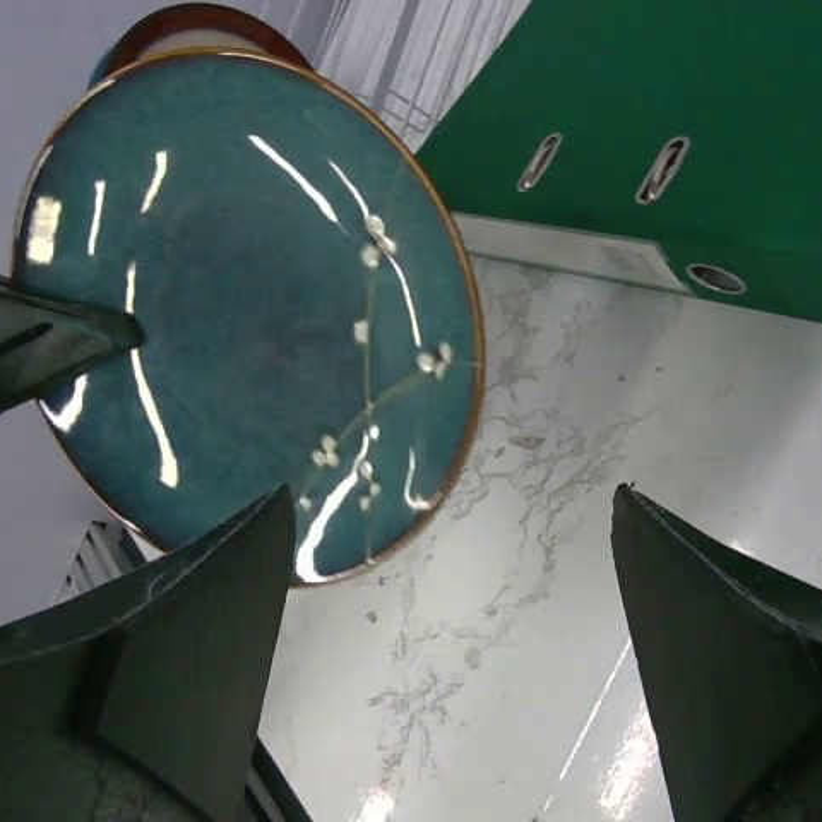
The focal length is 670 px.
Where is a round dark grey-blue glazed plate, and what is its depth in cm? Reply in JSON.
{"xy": [218, 197], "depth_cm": 26.0}
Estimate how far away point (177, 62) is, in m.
0.24
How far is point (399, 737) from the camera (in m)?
0.42
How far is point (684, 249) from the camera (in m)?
0.31
